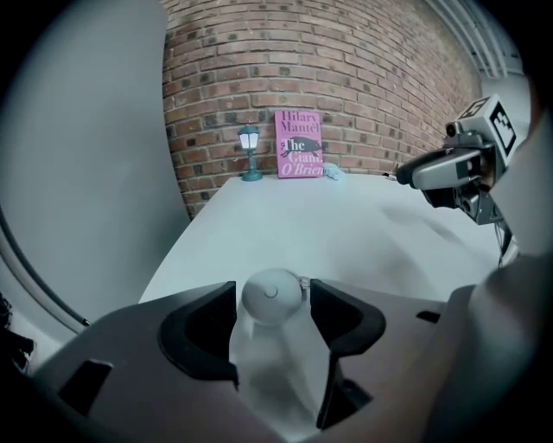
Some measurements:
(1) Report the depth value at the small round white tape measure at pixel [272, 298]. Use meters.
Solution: 0.101 meters
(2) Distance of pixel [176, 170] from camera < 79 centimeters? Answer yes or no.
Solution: yes
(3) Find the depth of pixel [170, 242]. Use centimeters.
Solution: 36.2 centimeters
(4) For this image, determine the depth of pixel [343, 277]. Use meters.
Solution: 0.126 meters
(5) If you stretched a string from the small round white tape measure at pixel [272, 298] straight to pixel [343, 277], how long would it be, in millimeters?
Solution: 81 millimeters
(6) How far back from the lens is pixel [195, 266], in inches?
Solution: 5.5 inches
